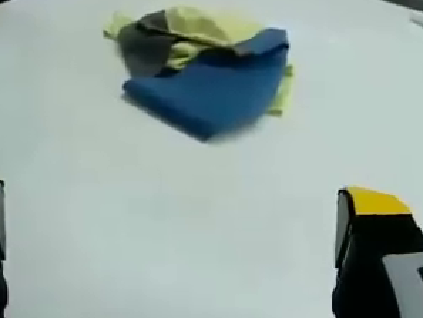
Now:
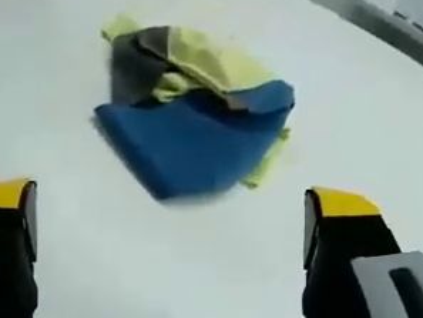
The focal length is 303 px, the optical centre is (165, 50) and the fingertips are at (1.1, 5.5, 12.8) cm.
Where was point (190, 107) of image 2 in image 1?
[204, 65]
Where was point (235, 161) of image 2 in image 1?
[257, 95]
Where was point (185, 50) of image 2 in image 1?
[184, 23]
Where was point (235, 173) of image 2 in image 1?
[260, 104]
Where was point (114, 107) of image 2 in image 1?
[139, 80]
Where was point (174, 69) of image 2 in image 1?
[181, 39]
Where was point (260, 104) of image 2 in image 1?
[262, 46]
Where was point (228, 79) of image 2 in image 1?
[228, 36]
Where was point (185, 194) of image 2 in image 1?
[223, 131]
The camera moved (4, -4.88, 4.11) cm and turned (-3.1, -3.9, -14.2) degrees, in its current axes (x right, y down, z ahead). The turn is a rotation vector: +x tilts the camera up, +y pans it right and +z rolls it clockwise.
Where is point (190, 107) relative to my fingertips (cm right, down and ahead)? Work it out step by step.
In image 1: (204, 65)
Lens distortion: small
With the camera's turn undone = (204, 65) rotated by (3.1, 3.9, 14.2) degrees = (222, 61)
Shift in y = 61 - 107 = -46 px
Pixels from centre = 61 - 50 = 11 px
Depth = (focal length * move down - pixels from centre * move ahead) / shift = (303 * (-4.88) - 11 * 4.11) / (-46) = (-1478.64 - 45.21) / (-46) = -1523.85 / (-46) = 33.1 cm
Right of the camera = (x - centre x) * depth / focal length = (190 - 165) * 33.1 / 303 = 2.7 cm
Down from the camera = (y - centre y) * depth / focal length = (107 - 50) * 33.1 / 303 = 6.2 cm
Offset = (right, down, depth) - fingertips = (2.7, 6.2, 33.1) - (1.1, 5.5, 12.8) = (1.6, 0.7, 20.3) cm
Between the fingers? no
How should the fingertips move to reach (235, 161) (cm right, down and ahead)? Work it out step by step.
In image 1: (257, 95)
Lens distortion: too large to triangulate
Depth: about 26.9 cm
Right of the camera: about 6.7 cm
Down from the camera: about 10.6 cm
Offset = (right, down, depth) - fingertips = (6.7, 10.6, 26.9) - (1.1, 5.5, 12.8) = (5.6, 5.1, 14.1) cm
Between the fingers? no
